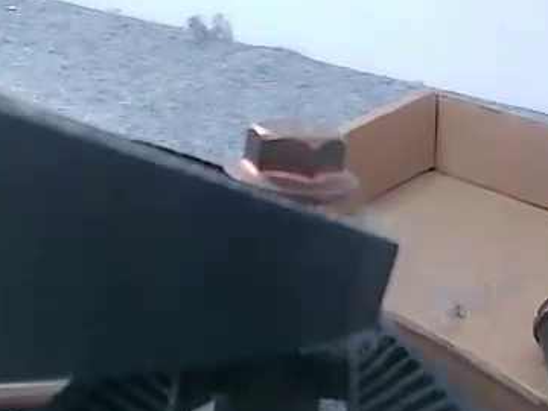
Between the black sleeve at pixel [270, 410] and the spot at pixel [423, 154], the one that comes first in depth is the black sleeve at pixel [270, 410].
Along the camera's viewing axis, the spot at pixel [528, 280] is 10.7 in out.
From the look of it, the spot at pixel [434, 230] is 11.8 in from the camera.
The Euclidean distance from the black sleeve at pixel [270, 410] to the spot at pixel [528, 280] measures 7.4 in.
The camera is separated from the spot at pixel [341, 20] by 20.0 in.
The spot at pixel [19, 19] is at a depth of 23.3 in.
